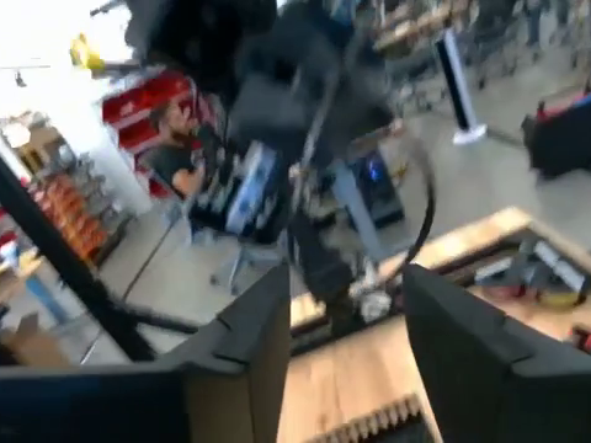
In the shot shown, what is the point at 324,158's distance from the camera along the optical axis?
20.6 centimetres

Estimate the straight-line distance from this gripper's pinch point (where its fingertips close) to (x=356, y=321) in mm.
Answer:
641

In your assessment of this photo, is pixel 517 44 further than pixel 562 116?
Yes

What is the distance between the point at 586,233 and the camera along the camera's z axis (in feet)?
6.022

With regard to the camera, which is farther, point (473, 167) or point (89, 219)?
point (89, 219)

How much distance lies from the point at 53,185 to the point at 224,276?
2847 mm

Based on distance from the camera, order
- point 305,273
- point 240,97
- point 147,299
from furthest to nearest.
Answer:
1. point 147,299
2. point 305,273
3. point 240,97

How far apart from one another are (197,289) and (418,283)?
3354 millimetres

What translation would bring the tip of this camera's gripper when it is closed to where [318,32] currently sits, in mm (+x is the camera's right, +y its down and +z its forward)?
(-6, -104, 72)

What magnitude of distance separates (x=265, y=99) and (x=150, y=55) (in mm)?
59

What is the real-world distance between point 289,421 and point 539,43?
5.332m

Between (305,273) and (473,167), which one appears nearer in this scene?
(305,273)

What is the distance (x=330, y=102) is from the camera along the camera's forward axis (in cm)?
16.1

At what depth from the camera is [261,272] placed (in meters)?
3.052

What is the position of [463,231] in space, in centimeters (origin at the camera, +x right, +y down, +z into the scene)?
(35.8, 2.2, 83.5)

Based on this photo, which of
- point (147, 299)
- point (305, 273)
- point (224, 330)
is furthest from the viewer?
point (147, 299)

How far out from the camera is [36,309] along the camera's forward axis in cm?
374.6

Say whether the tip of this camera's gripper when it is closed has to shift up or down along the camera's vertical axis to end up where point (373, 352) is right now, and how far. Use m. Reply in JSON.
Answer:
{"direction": "down", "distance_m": 0.200}

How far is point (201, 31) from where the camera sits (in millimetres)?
200

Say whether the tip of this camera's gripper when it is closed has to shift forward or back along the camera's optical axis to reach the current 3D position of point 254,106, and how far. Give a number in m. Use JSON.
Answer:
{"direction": "forward", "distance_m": 0.081}

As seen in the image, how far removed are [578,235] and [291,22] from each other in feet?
7.067

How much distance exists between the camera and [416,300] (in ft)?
0.311

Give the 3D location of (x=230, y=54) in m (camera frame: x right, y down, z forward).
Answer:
(-0.034, -0.088, 0.213)

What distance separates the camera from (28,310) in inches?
146.41

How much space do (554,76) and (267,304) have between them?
469.4 cm

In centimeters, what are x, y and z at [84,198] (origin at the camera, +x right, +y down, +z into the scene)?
(-255.9, -27.7, 498.2)

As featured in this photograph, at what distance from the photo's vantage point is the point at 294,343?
74.9cm
